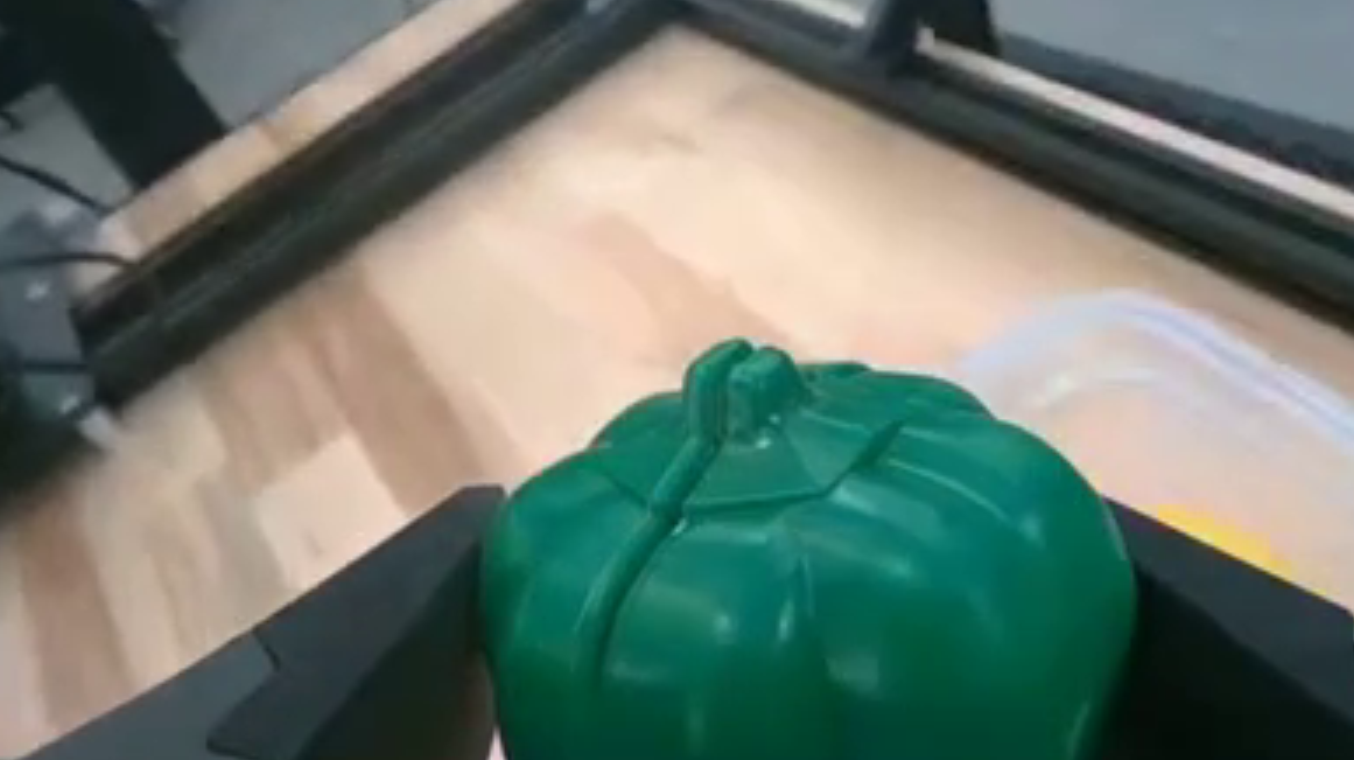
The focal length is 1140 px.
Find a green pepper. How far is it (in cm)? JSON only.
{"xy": [813, 586], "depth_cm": 7.2}
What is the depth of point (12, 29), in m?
0.763
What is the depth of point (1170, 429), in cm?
24.3
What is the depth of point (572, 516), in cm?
8.3
